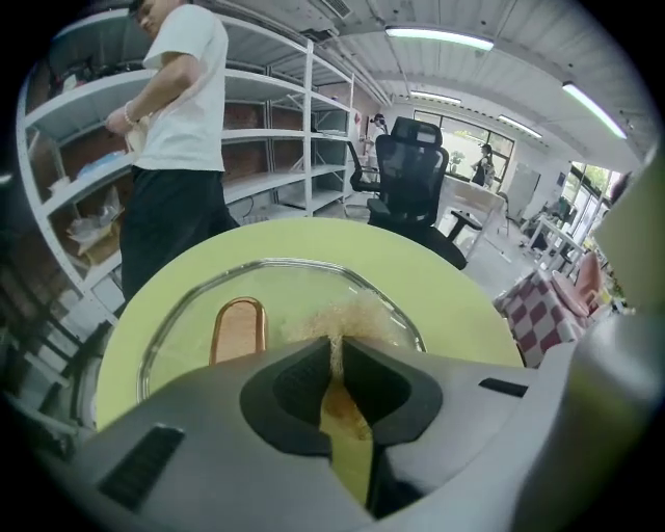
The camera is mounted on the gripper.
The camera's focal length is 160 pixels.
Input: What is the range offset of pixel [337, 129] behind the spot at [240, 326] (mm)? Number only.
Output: 1920
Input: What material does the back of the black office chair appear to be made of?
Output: Mesh fabric
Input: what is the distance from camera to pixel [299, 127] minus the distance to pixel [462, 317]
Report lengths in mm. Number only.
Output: 1700
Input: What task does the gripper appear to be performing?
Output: Gripping a light brown, fluffy item
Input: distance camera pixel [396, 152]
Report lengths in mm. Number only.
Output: 844
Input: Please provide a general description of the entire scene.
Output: A gripper with black fingers is positioned over a round, yellow-green table that holds a clear tray and a brown item with rounded ends. Behind the table, a person in a white shirt and dark trousers stands beside white metal shelving, and a black office chair is nearby. The bright room extends to large windows, with another person and additional furniture in the background.
